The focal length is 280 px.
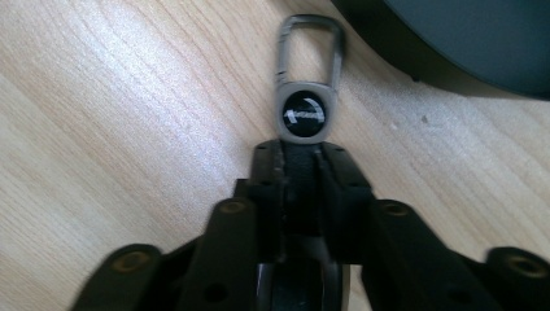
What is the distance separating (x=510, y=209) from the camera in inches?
4.45

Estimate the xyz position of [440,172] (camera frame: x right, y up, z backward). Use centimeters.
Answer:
(6.5, -0.7, -11.0)

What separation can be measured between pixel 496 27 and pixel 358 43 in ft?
0.152

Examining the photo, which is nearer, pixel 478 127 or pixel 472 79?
pixel 472 79

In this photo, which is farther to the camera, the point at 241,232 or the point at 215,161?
the point at 215,161

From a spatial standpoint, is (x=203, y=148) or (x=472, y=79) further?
(x=203, y=148)

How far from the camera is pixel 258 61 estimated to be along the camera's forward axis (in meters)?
0.100

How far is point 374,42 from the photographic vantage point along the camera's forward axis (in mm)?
92

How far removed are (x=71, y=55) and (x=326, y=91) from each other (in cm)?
9.1

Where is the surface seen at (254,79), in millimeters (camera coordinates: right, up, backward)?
(-7, 27, -102)

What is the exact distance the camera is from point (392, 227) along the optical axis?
6.3 centimetres

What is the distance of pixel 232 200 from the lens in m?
0.075

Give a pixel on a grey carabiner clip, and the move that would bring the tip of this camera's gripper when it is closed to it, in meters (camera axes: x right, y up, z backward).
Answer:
(310, 83), offset (0.003, 0.030, 0.022)

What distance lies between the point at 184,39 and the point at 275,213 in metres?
0.069

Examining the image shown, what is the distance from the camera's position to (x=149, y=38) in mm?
99

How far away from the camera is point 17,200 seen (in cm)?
11.3

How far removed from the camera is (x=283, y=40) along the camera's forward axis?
0.099m

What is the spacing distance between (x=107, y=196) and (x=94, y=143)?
0.022 metres
